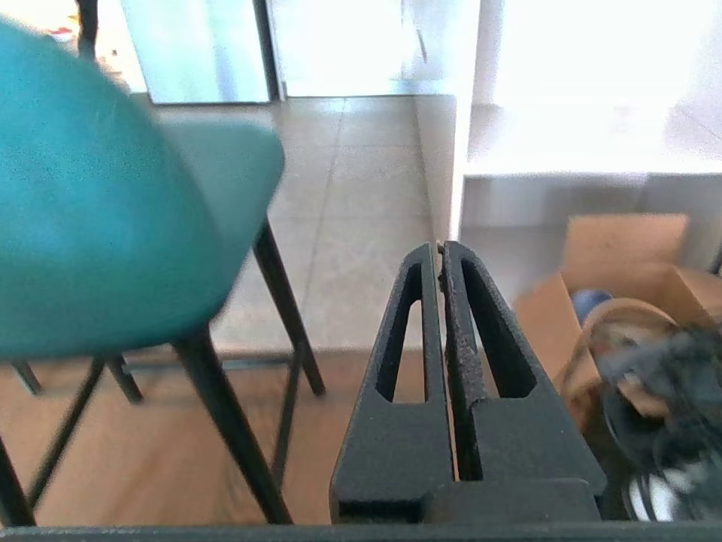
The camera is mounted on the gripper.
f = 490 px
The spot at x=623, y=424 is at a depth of 598 millimeters.
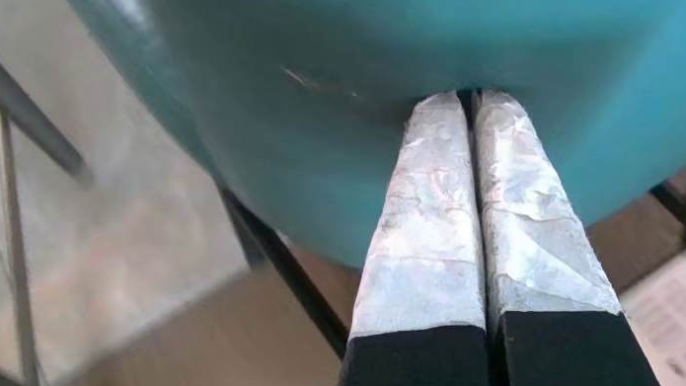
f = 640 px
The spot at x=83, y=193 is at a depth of 973 millimeters.
